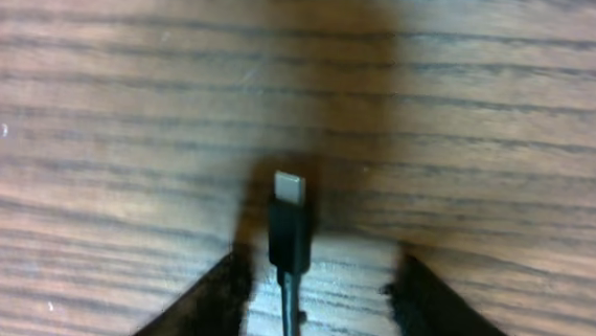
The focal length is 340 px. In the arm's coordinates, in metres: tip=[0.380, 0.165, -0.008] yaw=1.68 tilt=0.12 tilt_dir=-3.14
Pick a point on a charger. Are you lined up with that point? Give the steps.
Charger: at (291, 220)
Going straight down, the gripper lands at: (326, 263)
Gap right in the image ≈ -0.009 m
Gap up in the image ≈ 0.017 m
Image right, in the arm's axes = (cos(yaw), sin(yaw)) = (cos(1.68), sin(1.68)) = (-0.109, 0.994)
Image up, in the arm's axes = (-sin(yaw), cos(yaw)) = (-0.994, -0.109)
Move = gap right × image right + gap up × image up = -0.009 × (-0.109, 0.994) + 0.017 × (-0.994, -0.109) = (-0.016, -0.011) m
Goal = tip + move = (0.380, 0.165) + (-0.016, -0.011) = (0.364, 0.154) m
Distance to move = √((-0.016)² + (-0.011)²) = 0.019 m
Lined up (within 0.02 m)? 0.019 < 0.02, so yes
